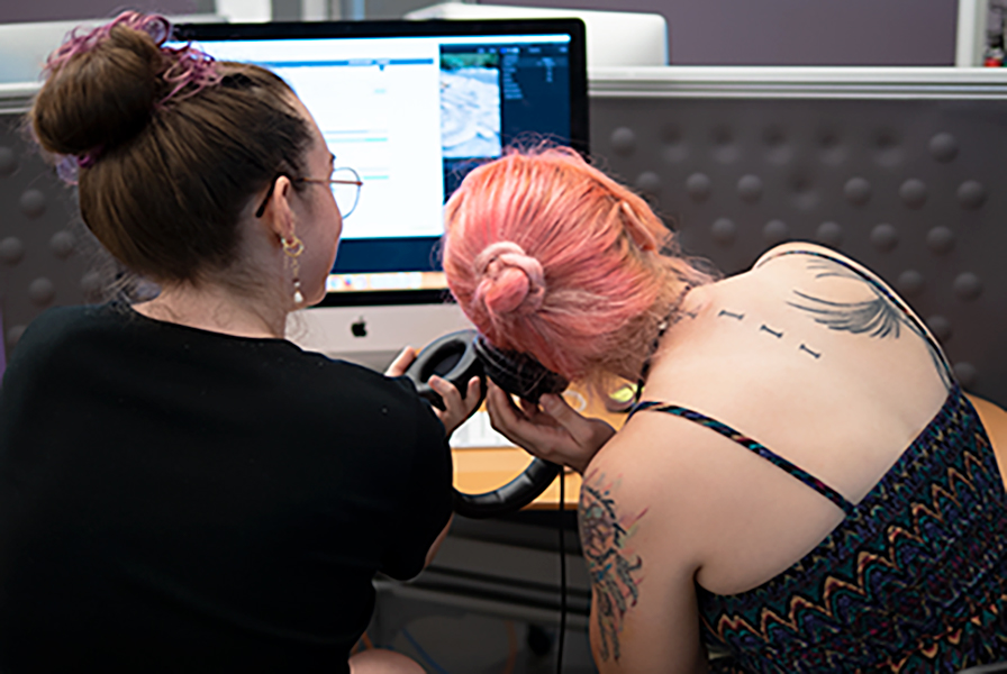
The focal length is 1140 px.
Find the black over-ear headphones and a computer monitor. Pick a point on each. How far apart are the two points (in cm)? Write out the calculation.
Black over-ear headphones: at (509, 378), depth ≈ 105.3 cm
Computer monitor: at (411, 147), depth ≈ 131.5 cm
Offset in the image plane ≈ 27.9 cm
Depth offset = 131.5 - 105.3 = 26.2 cm
Straight-line distance = √(offset in the image plane² + depth offset²) = √(27.9² + 26.2²) = 38.3 cm
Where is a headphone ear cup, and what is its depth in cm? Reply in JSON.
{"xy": [518, 372], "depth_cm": 104.4}
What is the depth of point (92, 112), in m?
0.827
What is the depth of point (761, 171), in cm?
140.6
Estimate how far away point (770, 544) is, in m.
0.919
